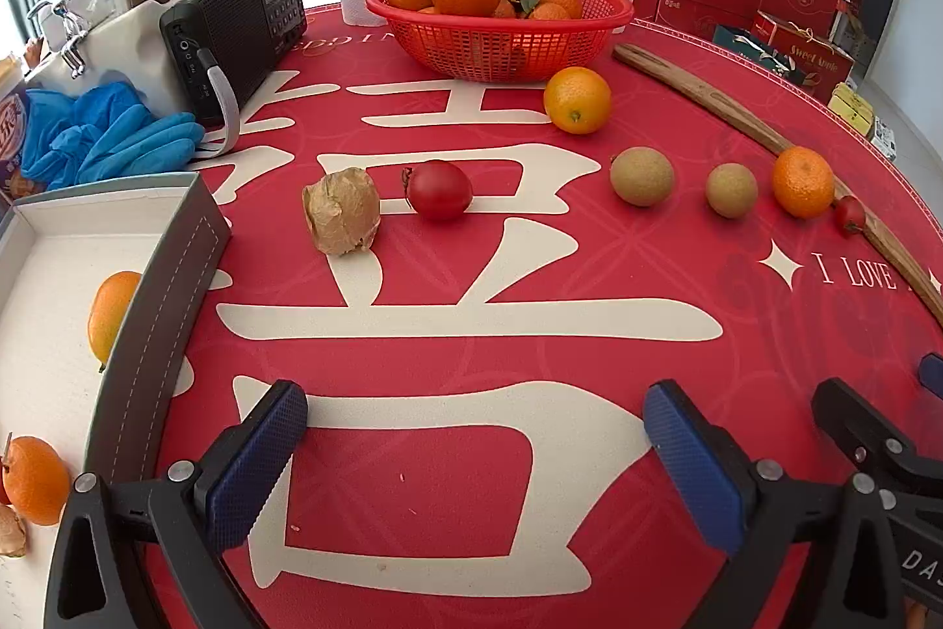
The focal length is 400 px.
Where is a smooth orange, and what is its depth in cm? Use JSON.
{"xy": [802, 177], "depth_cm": 13.9}
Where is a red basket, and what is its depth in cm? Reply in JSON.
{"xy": [463, 48], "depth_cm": 18.3}
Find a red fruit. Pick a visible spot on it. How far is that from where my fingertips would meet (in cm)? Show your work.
Where the fingertips would meet: pixel (472, 375), depth ≈ 13.1 cm
Red fruit: pixel (438, 189), depth ≈ 13.9 cm
Ahead = object depth − fingertip depth = 13.9 − 13.1 = 0.8 cm
Right of the fingertips ≈ -1.2 cm
Down from the fingertips ≈ -6.4 cm
Distance = √(ahead² + right² + down²) = √(0.8² + (-1.2)² + (-6.4)²) = 6.6 cm
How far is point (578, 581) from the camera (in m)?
0.08
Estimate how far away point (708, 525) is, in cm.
6.1
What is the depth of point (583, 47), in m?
0.19
